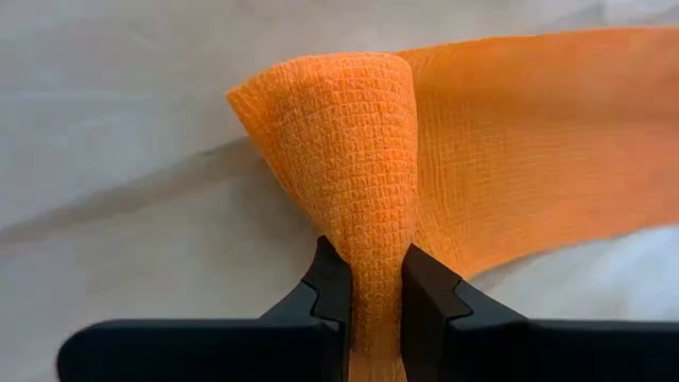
What is the direct line distance between the surface at (434,290) and the surface at (306,201)?
Answer: Close to 4 cm.
Do you think the surface at (220,254) or the surface at (590,77) is closer to the camera?
Answer: That would be the surface at (220,254).
Is the surface at (74,105) less than 20 cm away from where the picture was taken?
Answer: yes
